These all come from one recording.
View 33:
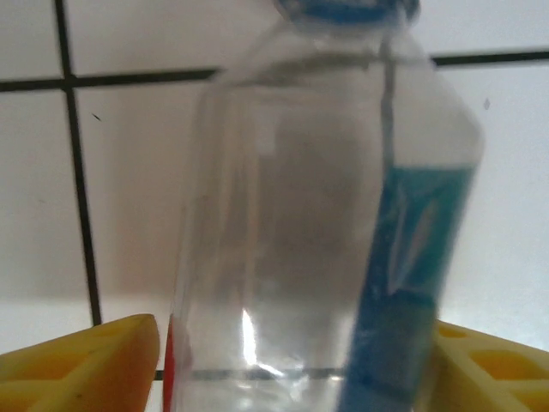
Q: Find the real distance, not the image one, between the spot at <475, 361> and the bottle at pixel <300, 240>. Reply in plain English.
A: About 55 mm apart.
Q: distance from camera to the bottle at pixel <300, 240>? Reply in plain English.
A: 108 mm or so.
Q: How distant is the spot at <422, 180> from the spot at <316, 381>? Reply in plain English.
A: About 73 mm apart.
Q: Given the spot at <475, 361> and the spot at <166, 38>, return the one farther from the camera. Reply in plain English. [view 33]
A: Probably the spot at <166, 38>.
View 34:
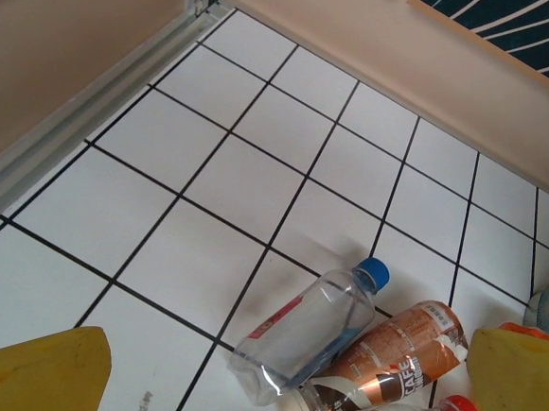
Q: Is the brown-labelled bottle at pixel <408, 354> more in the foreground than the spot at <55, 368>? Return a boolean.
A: false
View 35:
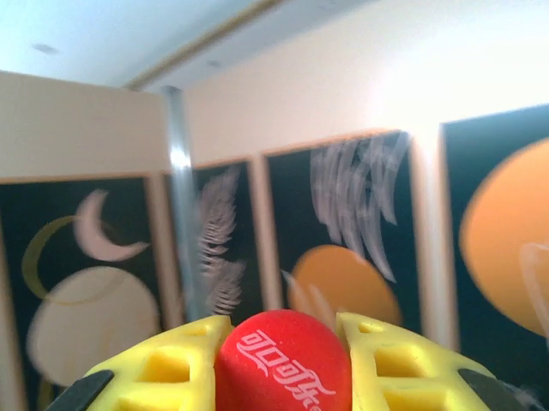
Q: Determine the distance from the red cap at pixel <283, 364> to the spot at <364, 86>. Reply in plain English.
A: About 549 mm, straight-line.
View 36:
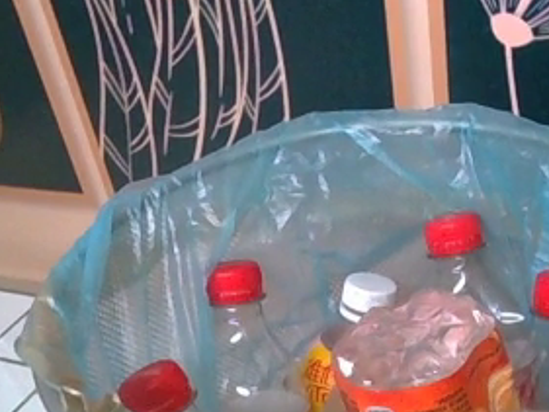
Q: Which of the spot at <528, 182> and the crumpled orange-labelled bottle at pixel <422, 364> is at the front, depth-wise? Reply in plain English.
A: The nearer one is the crumpled orange-labelled bottle at pixel <422, 364>.
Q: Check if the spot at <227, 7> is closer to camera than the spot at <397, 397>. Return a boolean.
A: false
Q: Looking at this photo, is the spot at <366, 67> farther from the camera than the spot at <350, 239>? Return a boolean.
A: true
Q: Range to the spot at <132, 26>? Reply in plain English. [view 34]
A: It's about 458 mm away.
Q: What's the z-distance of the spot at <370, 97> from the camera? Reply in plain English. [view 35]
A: That's 545 mm.
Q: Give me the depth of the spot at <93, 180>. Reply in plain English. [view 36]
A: Roughly 800 mm from the viewpoint.
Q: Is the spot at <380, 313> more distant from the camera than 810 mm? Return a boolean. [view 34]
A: false
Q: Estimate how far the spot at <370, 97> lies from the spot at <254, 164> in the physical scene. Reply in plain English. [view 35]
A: Roughly 286 mm in a straight line.
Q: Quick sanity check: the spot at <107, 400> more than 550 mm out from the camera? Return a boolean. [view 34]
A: false
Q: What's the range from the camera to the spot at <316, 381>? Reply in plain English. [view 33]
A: I'd estimate 111 mm.
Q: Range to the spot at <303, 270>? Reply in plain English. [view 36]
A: Approximately 424 mm.
